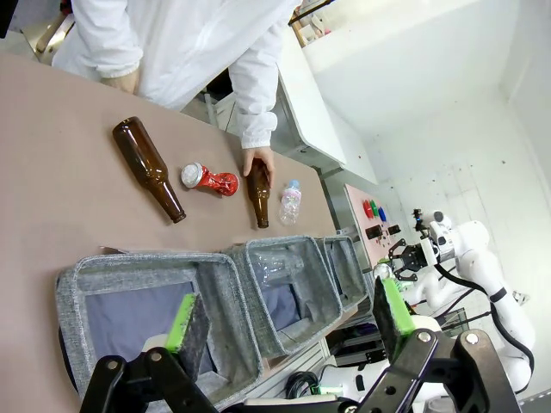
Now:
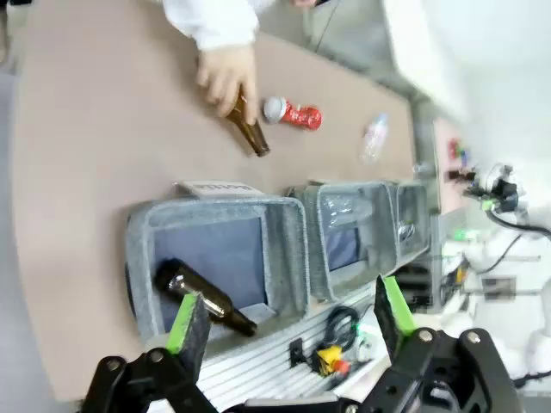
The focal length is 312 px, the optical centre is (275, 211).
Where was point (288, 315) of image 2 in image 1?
[241, 379]
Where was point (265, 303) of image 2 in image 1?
[214, 370]
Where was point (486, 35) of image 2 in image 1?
[382, 93]
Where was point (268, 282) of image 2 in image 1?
[212, 349]
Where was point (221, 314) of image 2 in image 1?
hidden
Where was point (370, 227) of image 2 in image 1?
[305, 282]
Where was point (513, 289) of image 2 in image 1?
[464, 318]
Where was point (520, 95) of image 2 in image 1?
[423, 142]
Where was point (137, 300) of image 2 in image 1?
[75, 367]
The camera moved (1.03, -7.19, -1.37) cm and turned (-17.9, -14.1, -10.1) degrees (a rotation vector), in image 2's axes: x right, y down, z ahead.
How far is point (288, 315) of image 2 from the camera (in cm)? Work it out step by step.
In image 1: (241, 379)
Lens distortion: too large to triangulate
Depth: about 55.2 cm
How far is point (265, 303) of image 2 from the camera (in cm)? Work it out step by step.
In image 1: (214, 370)
Lens distortion: too large to triangulate
Depth: about 56.5 cm
